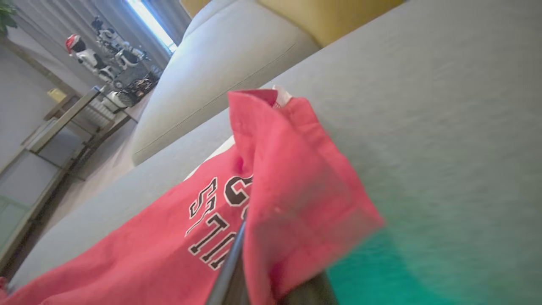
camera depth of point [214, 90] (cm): 48
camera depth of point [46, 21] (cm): 259
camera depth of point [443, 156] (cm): 11
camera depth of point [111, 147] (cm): 204
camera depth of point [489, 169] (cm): 9
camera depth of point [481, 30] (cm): 15
